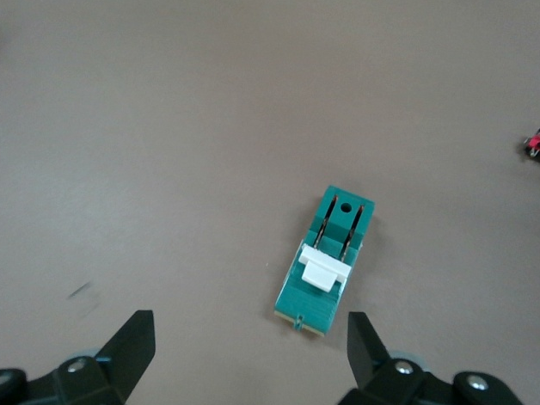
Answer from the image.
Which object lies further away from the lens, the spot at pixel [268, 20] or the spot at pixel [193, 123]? The spot at pixel [268, 20].
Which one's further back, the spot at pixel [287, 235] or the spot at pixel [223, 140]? The spot at pixel [223, 140].
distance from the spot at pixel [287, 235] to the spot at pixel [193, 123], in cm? 16.3 centimetres.
